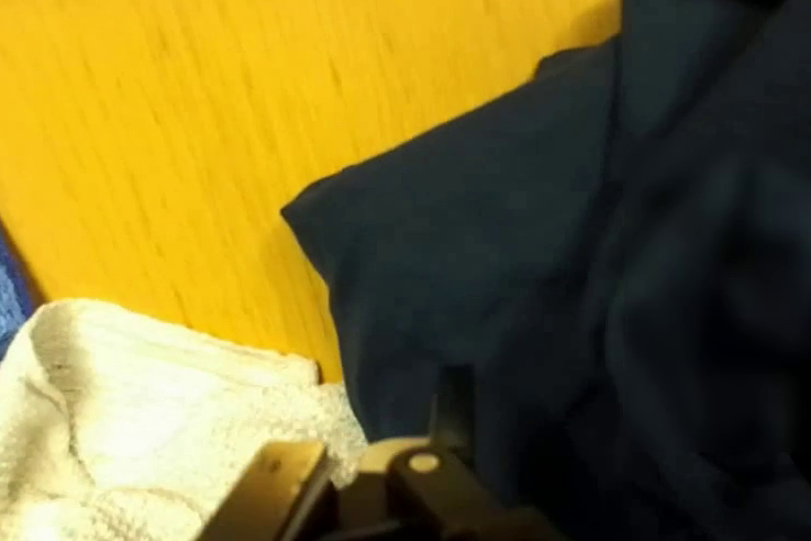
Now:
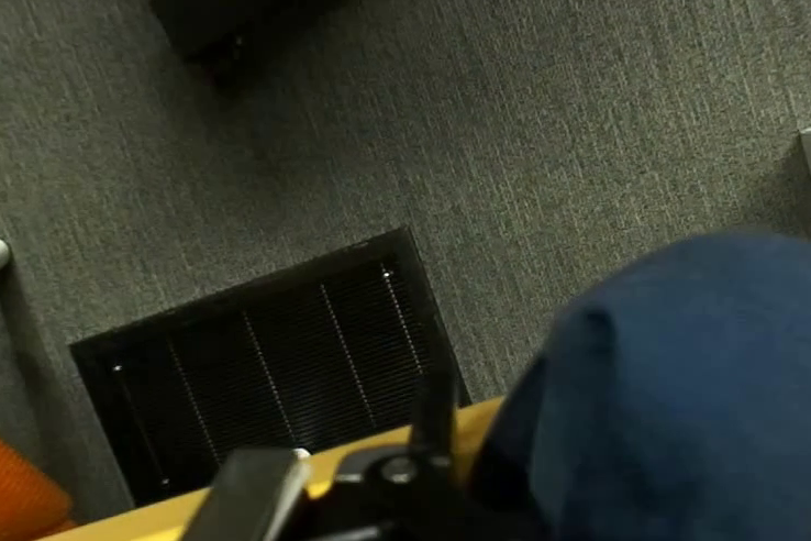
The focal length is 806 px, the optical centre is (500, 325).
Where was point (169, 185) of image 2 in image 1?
out of view
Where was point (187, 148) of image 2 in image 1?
out of view
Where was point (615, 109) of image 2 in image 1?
out of view
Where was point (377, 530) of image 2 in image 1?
on the gripper
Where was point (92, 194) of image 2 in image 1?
out of view
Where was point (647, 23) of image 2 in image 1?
out of view
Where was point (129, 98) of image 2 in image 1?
out of view
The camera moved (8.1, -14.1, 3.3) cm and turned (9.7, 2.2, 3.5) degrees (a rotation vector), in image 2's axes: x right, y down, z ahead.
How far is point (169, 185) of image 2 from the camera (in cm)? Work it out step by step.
Match in image 1: out of view, so can't triangulate
Estimated depth ≈ 95.6 cm
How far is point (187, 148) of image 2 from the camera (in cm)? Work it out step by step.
Match in image 1: out of view, so can't triangulate
Estimated depth ≈ 94.5 cm
